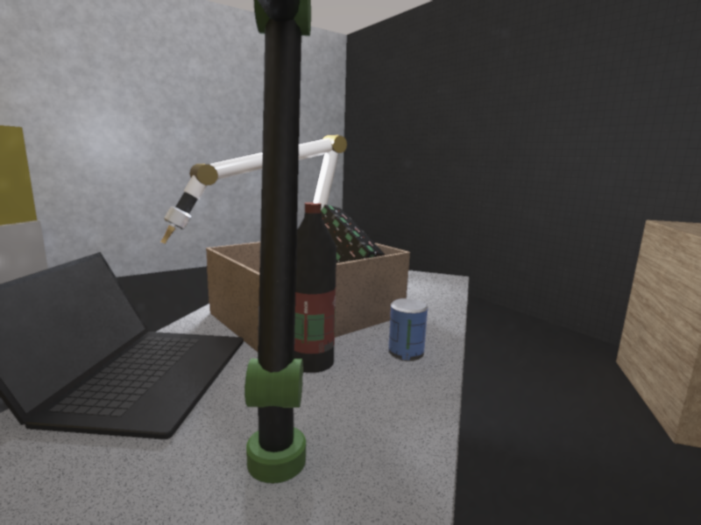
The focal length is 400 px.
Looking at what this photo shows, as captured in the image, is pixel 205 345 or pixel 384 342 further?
pixel 384 342

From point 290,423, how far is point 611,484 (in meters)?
1.543

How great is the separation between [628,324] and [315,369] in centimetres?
225.2

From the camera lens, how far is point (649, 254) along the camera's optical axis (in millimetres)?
2115

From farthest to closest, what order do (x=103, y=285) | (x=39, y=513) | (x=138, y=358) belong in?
(x=103, y=285) → (x=138, y=358) → (x=39, y=513)

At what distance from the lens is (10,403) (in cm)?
56.7

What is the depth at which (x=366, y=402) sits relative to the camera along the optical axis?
0.668m

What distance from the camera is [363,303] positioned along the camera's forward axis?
3.081 ft

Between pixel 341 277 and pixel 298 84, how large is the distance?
46.7cm

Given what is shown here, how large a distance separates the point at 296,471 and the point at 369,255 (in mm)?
514

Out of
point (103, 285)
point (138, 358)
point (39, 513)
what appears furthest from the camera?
point (103, 285)

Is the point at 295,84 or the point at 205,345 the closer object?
the point at 295,84

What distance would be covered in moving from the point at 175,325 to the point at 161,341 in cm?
11.3

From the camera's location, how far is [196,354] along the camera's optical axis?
2.571 feet

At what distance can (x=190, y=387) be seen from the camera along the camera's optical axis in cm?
67.3

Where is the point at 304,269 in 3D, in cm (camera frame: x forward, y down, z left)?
(70.5, 1.3, 8.0)

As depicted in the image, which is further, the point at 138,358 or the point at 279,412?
the point at 138,358

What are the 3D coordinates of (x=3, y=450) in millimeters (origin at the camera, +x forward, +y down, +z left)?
(536, 249, 461)

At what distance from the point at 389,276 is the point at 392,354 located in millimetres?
222

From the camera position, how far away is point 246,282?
822 millimetres

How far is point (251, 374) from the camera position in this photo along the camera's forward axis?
0.474 m

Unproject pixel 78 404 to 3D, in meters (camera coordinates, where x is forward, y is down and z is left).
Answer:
(0.616, 0.217, 0.415)

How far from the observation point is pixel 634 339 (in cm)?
218.8
